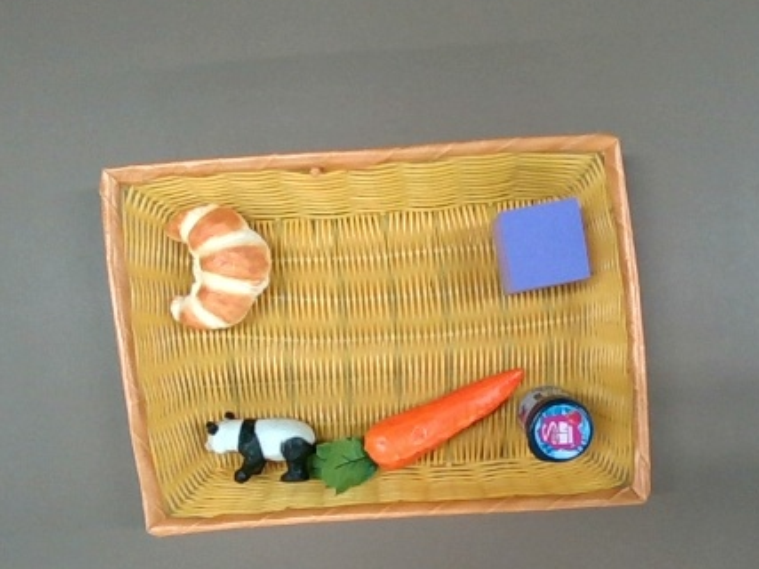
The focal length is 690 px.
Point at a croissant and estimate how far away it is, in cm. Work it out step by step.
Position in the image: (230, 251)
Endpoints: (216, 204), (224, 328)
Span in pixels = √((224 − 216)² + (328 − 204)²) = 124 px
Actual span ≈ 9.7 cm
Distance = focal length × actual span ÷ span in pixels = 690 × 9.7 ÷ 124 = 54.0 cm
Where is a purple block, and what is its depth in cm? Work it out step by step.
Position in the image: (541, 242)
Endpoints: (498, 253), (584, 238)
Span in pixels = √((584 − 498)² + (253 − 238)²) = 87 px
Actual span ≈ 6.5 cm
Distance = focal length × actual span ÷ span in pixels = 690 × 6.5 ÷ 87 = 51.6 cm
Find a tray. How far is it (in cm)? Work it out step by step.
Position in the image: (383, 313)
Endpoints: (119, 352), (640, 316)
Span in pixels = √((640 − 119)² + (352 − 316)²) = 522 px
Actual span ≈ 39.6 cm
Distance = focal length × actual span ÷ span in pixels = 690 × 39.6 ÷ 522 = 52.3 cm
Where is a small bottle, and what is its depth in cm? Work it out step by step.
Position in the image: (557, 424)
Endpoints: (526, 434), (586, 412)
Span in pixels = √((586 − 526)² + (434 − 412)²) = 64 px
Actual span ≈ 4.6 cm
Distance = focal length × actual span ÷ span in pixels = 690 × 4.6 ÷ 64 = 49.6 cm
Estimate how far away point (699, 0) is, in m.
0.570
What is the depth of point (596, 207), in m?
0.536
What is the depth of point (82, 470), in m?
0.590
